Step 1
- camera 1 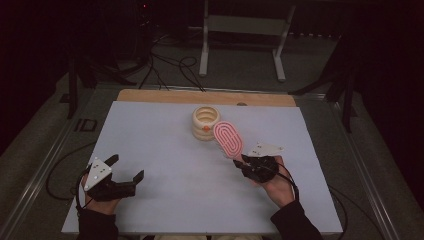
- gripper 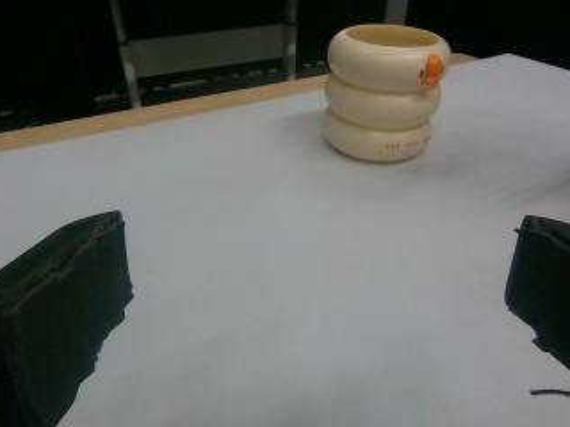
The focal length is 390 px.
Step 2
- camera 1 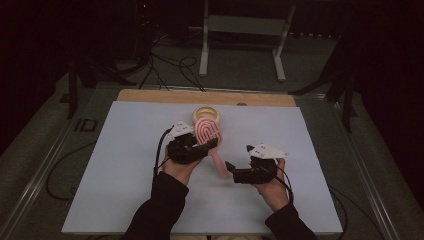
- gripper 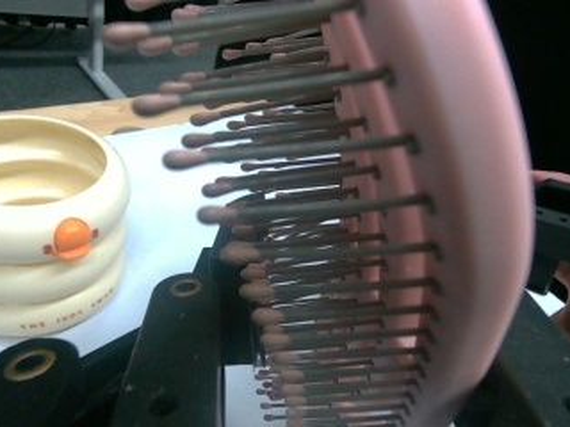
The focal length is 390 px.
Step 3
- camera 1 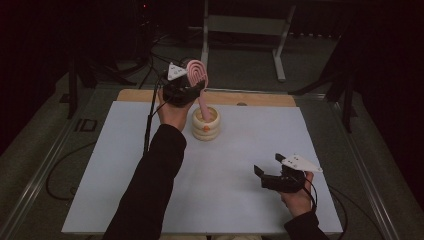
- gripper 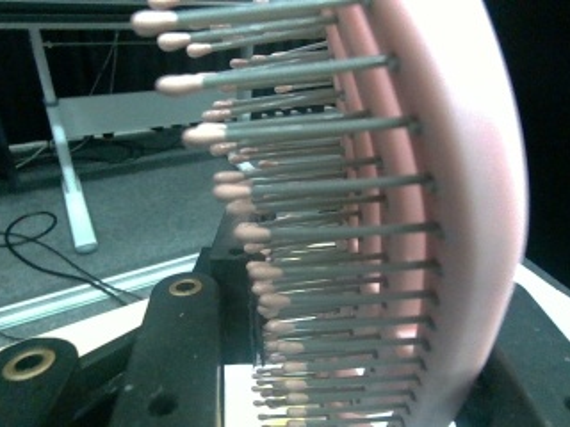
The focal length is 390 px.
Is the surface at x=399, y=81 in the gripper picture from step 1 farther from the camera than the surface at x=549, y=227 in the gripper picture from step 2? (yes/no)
Yes
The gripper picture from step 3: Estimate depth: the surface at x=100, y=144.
About 193.2 centimeters
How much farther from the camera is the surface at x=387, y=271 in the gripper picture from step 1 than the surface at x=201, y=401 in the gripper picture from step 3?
19.5 centimeters
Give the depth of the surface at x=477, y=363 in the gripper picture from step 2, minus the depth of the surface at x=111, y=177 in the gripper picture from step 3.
-165.3 centimeters
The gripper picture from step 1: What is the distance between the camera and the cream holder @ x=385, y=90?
About 30.8 centimeters
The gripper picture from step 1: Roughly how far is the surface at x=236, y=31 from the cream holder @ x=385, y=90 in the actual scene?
About 163.3 centimeters
